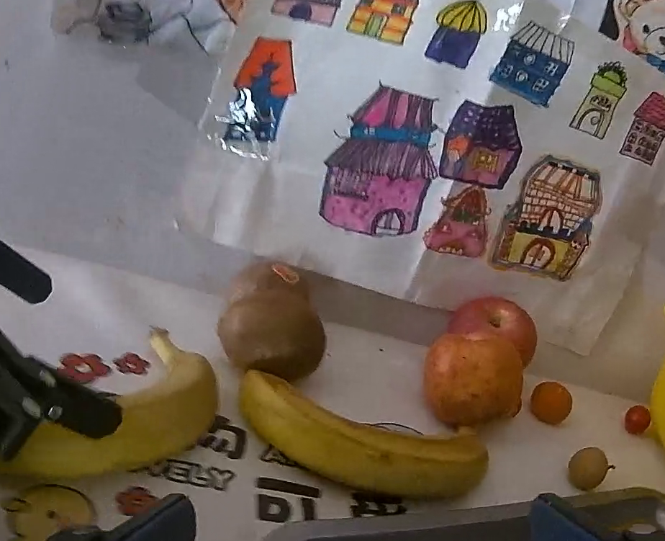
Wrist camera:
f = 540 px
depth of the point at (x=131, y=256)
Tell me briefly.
39.6 cm.
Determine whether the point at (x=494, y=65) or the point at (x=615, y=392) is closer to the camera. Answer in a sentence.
The point at (x=494, y=65) is the nearer one.
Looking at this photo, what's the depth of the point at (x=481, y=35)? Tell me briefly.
Depth: 34.3 cm.
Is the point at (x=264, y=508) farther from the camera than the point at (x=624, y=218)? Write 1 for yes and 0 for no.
0
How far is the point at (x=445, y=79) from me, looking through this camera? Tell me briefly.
35.7 cm.
